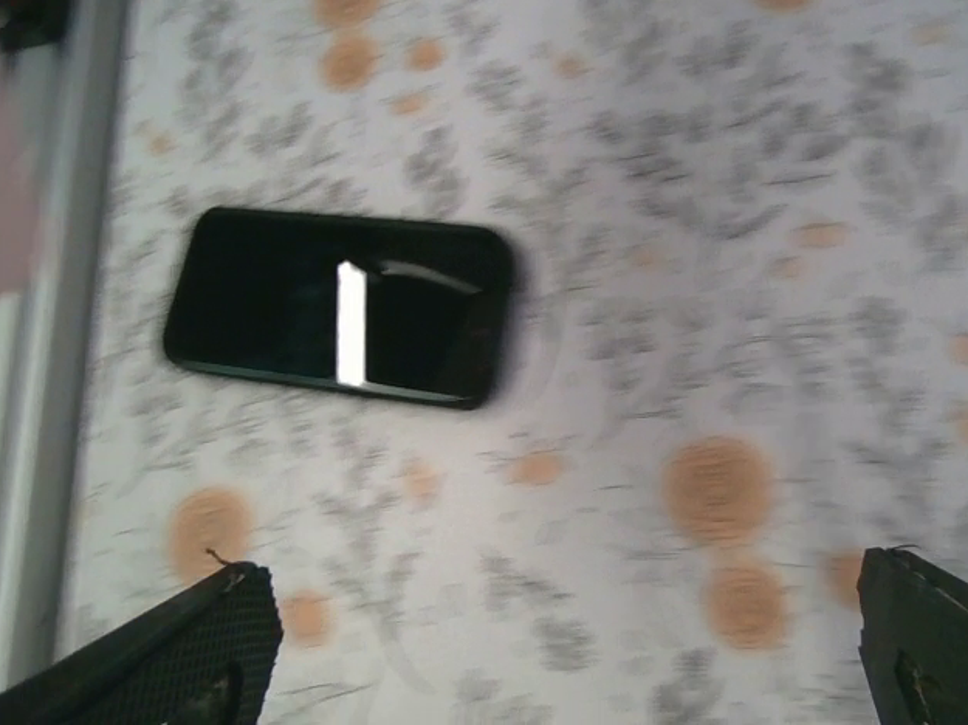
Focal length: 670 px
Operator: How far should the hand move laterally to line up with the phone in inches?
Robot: Left by 3.6 in
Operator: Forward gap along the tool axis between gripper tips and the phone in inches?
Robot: 7.2 in
